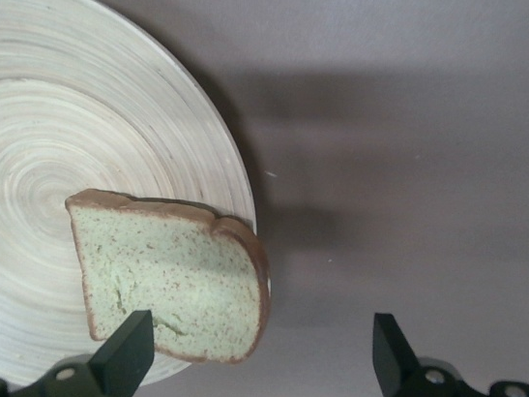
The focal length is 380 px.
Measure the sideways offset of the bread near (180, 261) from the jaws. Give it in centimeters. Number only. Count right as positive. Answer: -5.7
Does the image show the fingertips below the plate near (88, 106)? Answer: Yes
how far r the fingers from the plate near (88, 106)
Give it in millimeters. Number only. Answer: 188
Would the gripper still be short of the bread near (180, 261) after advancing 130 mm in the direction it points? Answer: No
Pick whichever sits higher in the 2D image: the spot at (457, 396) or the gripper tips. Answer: The gripper tips
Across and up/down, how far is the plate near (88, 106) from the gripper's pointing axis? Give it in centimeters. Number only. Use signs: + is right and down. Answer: (-12.4, -10.2)
